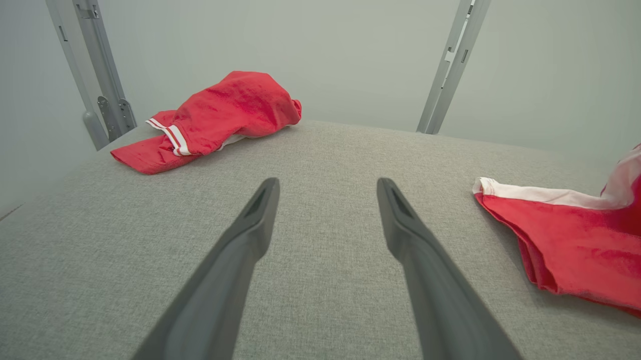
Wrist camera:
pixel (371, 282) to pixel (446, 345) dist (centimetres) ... 16
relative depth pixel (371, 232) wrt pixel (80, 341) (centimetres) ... 9
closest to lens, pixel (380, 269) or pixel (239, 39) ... pixel (380, 269)
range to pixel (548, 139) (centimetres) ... 78
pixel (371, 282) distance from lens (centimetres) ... 20
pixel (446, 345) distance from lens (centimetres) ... 5
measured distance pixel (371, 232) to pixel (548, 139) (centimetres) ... 90
